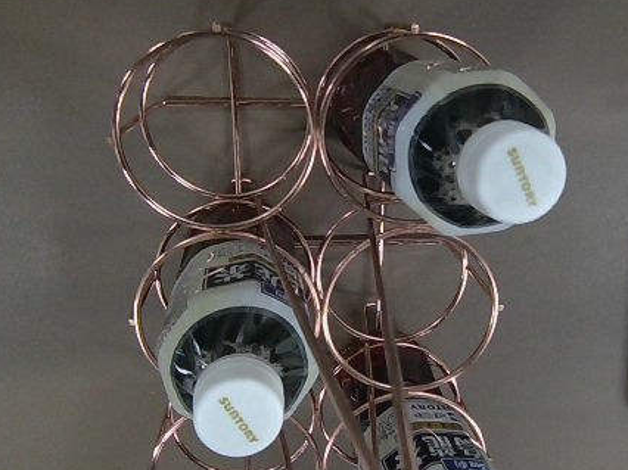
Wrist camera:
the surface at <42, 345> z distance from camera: 46cm.
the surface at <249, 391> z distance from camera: 25cm.
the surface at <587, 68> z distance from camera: 40cm.
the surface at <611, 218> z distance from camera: 44cm.
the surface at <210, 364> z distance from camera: 25cm.
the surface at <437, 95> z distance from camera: 25cm.
